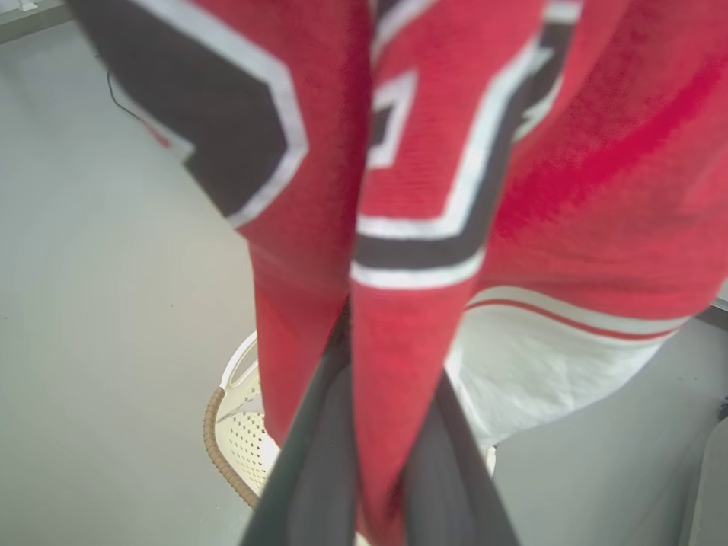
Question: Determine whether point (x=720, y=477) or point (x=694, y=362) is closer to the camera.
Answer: Point (x=720, y=477).

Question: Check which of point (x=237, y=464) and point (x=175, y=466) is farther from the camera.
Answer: Point (x=175, y=466).

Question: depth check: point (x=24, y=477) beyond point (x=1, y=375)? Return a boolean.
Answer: False

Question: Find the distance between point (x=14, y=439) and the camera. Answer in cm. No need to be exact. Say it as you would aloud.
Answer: Fifty-six centimetres.

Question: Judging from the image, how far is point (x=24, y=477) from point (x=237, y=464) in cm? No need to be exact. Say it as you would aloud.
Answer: Thirty-six centimetres.

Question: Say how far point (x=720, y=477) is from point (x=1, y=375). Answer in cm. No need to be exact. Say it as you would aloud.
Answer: One hundred one centimetres.

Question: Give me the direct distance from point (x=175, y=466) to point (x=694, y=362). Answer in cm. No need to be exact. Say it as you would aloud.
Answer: Eighty-one centimetres.

